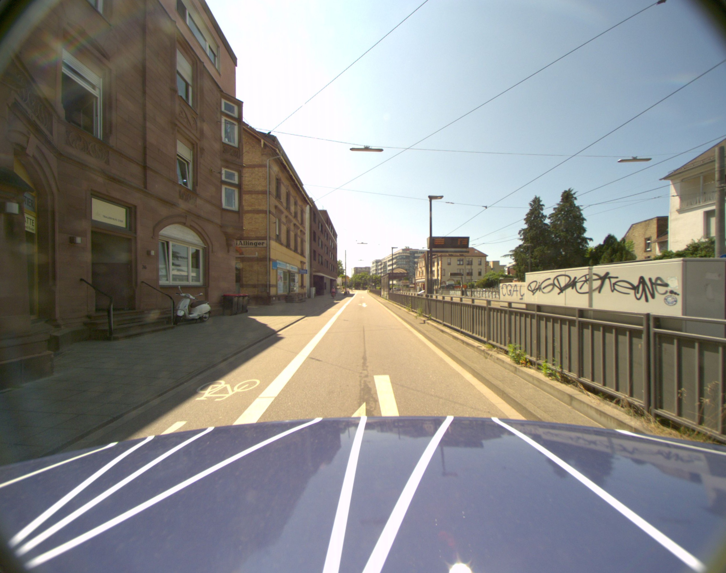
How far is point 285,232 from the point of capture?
79.0ft

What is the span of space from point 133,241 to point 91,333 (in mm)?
3086

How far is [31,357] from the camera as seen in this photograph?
12.8 feet

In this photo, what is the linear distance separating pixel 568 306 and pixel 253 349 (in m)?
6.92

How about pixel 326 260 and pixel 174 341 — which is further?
pixel 326 260

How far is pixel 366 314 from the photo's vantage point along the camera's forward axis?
14.9 metres

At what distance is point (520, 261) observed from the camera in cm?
4054

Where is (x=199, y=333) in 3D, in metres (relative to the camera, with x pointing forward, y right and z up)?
(8.52, -5.51, -1.48)

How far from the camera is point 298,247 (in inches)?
1148

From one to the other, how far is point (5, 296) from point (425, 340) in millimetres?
7901

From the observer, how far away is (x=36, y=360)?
13.0ft

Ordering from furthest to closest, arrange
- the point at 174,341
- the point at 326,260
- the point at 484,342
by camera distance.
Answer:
the point at 326,260 → the point at 174,341 → the point at 484,342

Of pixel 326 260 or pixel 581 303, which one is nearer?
pixel 581 303

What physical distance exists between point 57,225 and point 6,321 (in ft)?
11.8

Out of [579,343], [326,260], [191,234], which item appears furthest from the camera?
[326,260]

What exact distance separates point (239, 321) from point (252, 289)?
9.31 metres

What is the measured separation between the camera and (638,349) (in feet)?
7.49

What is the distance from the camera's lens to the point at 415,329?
350 inches

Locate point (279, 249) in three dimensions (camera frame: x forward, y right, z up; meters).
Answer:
(22.15, -7.40, 3.43)

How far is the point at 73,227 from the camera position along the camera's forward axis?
6326mm

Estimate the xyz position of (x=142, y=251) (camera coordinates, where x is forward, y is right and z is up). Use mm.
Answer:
(8344, -7267, 1237)

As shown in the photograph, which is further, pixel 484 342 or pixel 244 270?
pixel 244 270

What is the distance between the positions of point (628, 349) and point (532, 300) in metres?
1.44
